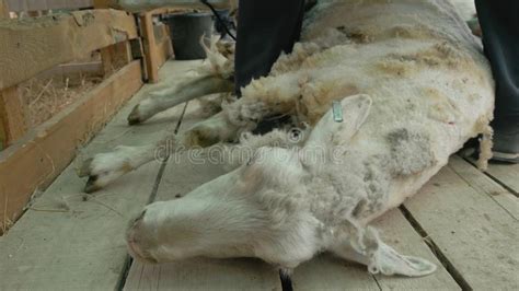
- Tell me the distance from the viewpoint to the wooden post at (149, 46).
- Roughly 13 feet.
